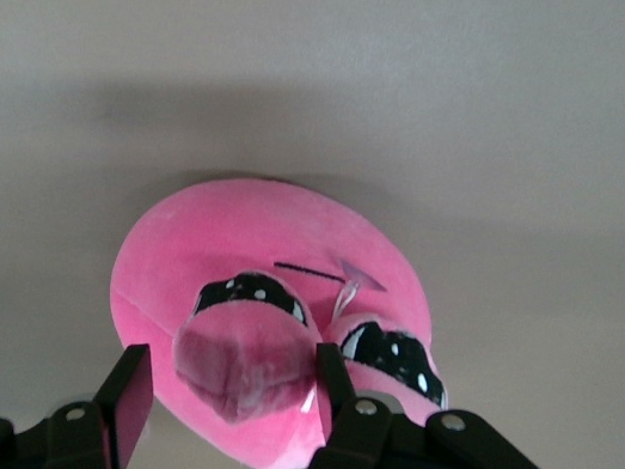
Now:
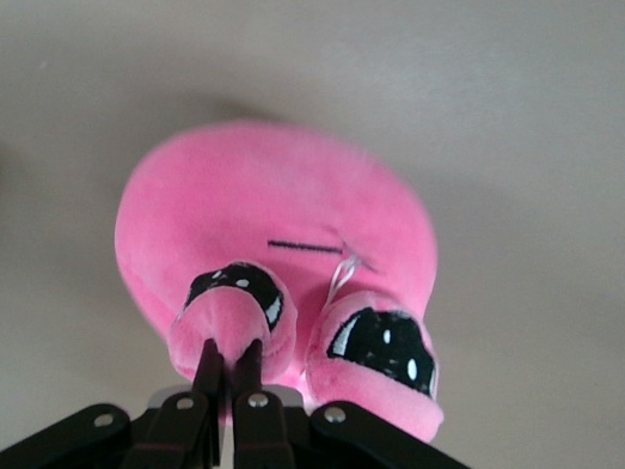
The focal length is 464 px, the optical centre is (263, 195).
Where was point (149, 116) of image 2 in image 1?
[15, 201]
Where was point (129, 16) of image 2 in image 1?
out of view
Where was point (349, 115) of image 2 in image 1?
[266, 126]
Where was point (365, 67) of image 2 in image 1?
[266, 57]
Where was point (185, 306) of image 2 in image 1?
moved
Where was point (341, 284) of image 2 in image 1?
moved
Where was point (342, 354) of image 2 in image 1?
moved
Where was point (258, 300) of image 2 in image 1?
moved
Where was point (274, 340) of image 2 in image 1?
moved
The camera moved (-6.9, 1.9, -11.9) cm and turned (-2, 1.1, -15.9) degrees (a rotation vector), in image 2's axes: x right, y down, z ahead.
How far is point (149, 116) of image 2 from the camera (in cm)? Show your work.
Match in image 1: (15, 201)
Lens distortion: small
Without the rotation = (15, 201) rotated by (2, -1.1, 15.9) degrees = (13, 115)
Shift in x = 13 - 149 = -136 px
Pixels from centre = 13 - 263 = -250 px
Depth = (focal length * move right - pixels from centre * move ahead) / shift = (464 * (-6.9) - (-250) * (-11.9)) / (-136) = (-3201.6 - 2975) / (-136) = -6176.6 / (-136) = 45.4 cm
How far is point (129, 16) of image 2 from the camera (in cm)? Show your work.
Match in image 1: out of view, so can't triangulate
Depth by eye: about 42.8 cm
